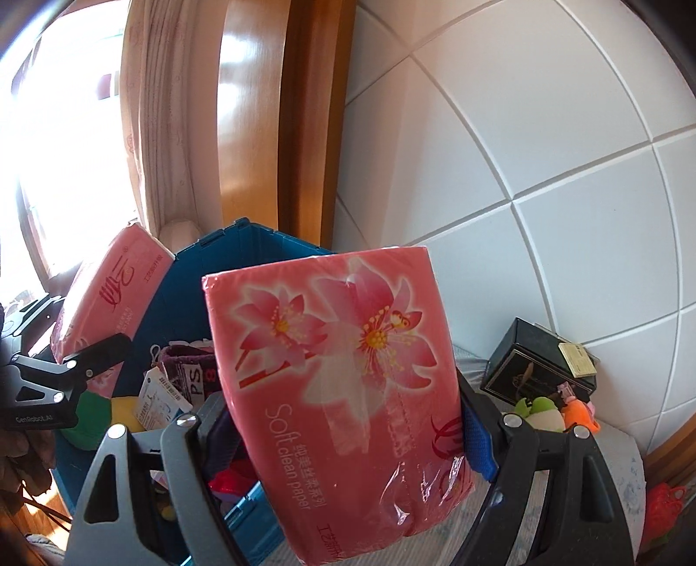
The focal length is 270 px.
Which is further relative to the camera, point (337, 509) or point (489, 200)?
point (489, 200)

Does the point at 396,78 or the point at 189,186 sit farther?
the point at 189,186

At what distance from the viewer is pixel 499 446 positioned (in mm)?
64

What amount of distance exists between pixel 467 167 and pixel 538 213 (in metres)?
0.193

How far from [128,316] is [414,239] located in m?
0.660

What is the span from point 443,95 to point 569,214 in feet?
1.262

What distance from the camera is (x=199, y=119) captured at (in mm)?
966

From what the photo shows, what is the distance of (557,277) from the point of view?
1.618 feet

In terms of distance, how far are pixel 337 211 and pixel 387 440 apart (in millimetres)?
763

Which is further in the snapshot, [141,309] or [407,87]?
[407,87]

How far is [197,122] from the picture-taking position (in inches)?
38.81

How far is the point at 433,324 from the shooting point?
0.309 ft

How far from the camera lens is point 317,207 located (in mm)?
675

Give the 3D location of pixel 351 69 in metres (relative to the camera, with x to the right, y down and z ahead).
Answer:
(0.010, -0.588, 0.516)

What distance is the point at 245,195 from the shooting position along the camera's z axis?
743 millimetres

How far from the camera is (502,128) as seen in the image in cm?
41.7

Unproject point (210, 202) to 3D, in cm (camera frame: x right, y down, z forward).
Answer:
(-71.2, -47.9, 119.6)
